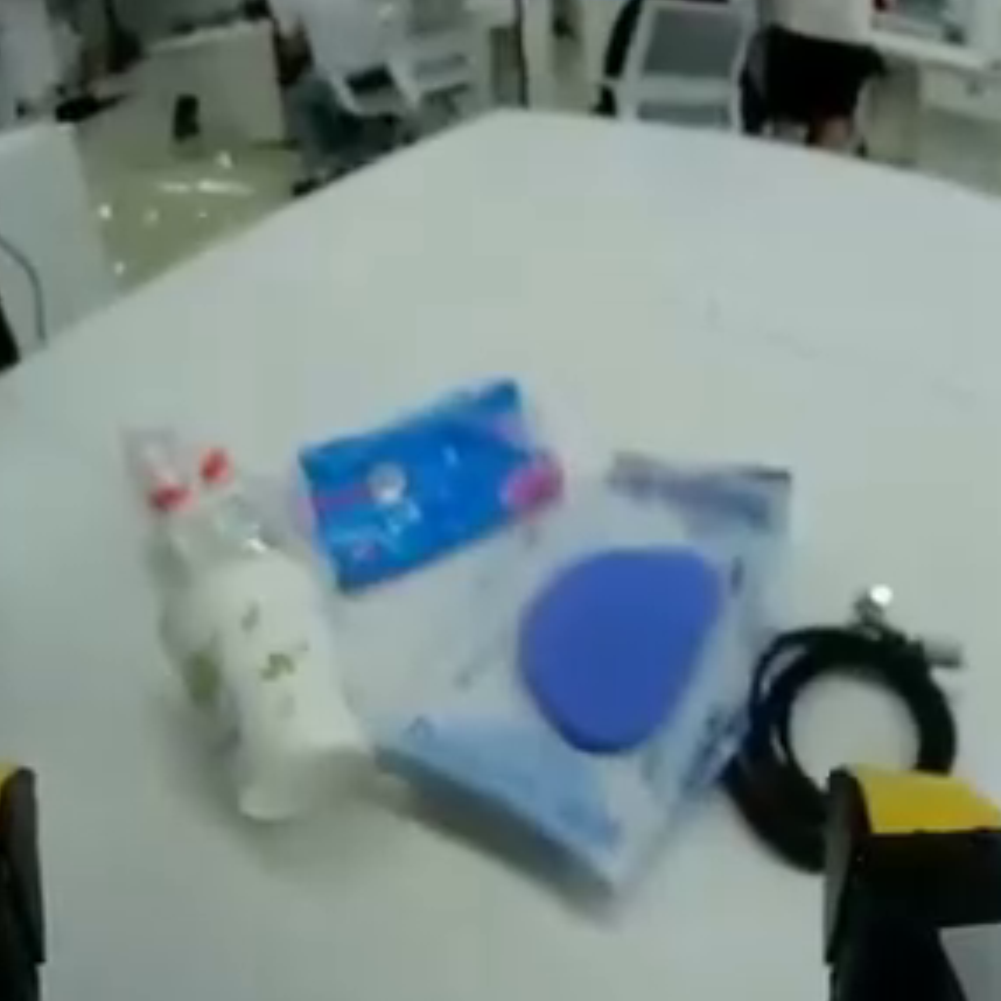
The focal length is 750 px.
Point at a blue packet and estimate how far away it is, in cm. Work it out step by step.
Pixel: (428, 484)
Edges: (316, 526), (533, 439)
Span in the image = sqrt((533 - 316)**2 + (526 - 439)**2) = 234 px
True span ~ 12.3 cm
Depth = focal length * true span / span in the image = 750 * 12.3 / 234 = 39.4 cm
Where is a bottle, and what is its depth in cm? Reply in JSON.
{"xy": [250, 645], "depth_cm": 25.1}
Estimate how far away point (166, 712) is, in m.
0.298
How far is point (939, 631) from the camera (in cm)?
27.8
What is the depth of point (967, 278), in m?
0.557
